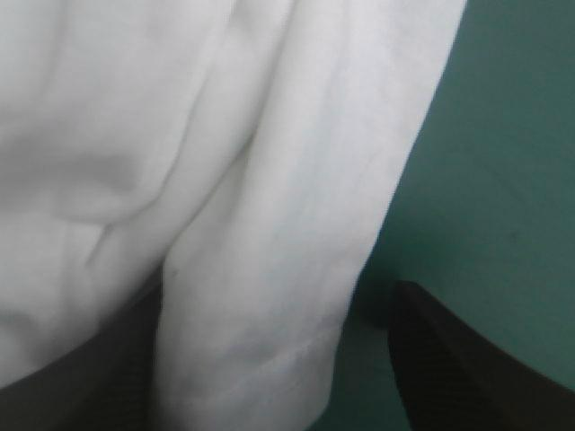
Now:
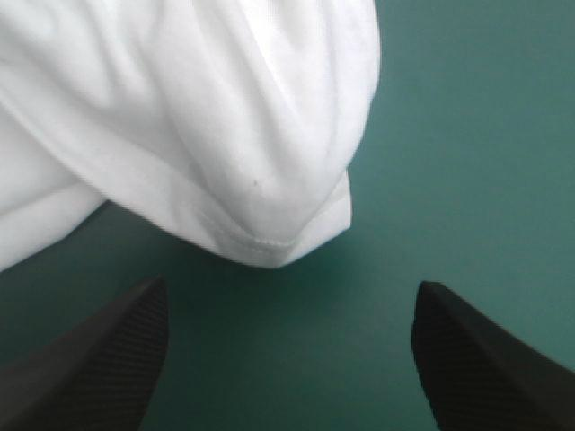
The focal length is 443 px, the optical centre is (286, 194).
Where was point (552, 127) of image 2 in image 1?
out of view
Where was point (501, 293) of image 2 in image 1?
out of view
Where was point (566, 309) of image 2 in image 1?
out of view
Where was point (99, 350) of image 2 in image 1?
on the gripper
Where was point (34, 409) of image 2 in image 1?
on the gripper
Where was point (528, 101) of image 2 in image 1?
out of view
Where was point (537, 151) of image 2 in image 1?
out of view
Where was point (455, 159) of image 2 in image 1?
out of view
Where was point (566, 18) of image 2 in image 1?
out of view
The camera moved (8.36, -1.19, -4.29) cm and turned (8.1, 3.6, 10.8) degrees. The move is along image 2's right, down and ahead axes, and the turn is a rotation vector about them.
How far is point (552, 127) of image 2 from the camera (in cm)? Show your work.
In image 1: out of view, so can't triangulate
Depth ≈ 18.3 cm
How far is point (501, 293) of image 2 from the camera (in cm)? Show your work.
In image 1: out of view, so can't triangulate
Depth ≈ 18.1 cm
